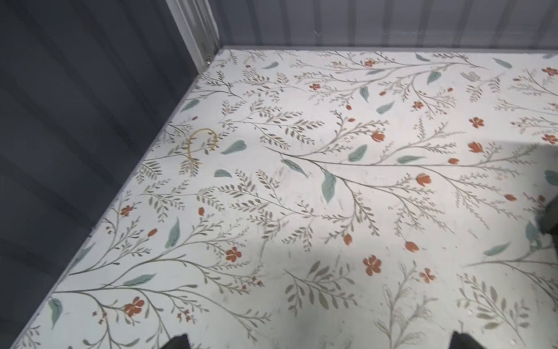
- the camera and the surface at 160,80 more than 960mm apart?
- no
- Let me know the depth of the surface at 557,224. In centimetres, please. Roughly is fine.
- roughly 18cm
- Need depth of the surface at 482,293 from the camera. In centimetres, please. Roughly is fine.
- roughly 18cm
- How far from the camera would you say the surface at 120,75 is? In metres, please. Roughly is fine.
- roughly 0.40m
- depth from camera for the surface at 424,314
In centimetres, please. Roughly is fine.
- roughly 19cm
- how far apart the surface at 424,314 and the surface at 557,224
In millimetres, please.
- roughly 126mm
